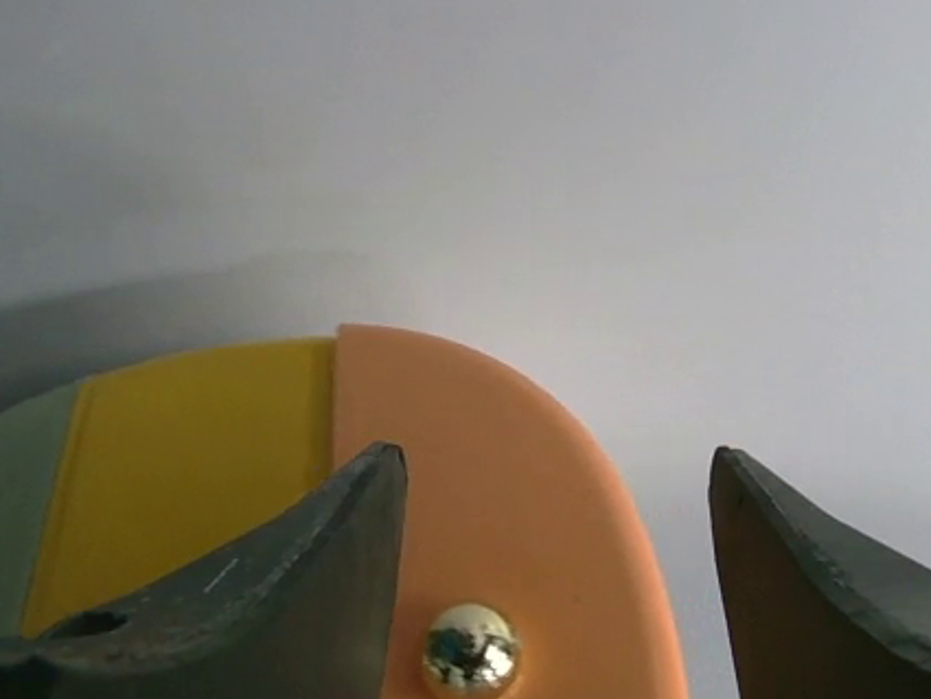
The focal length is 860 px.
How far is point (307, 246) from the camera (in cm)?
29.2
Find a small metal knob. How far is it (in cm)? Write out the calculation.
Location: (469, 645)
Opposite edges: (426, 647), (517, 663)
Span in pixels = √((517 − 426)² + (663 − 647)²) = 92 px
Physical span ≈ 1.8 cm
Distance from the camera = focal length × physical span ÷ span in pixels = 860 × 1.8 ÷ 92 = 16.8 cm
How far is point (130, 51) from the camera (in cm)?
24.6
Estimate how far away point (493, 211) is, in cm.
29.0
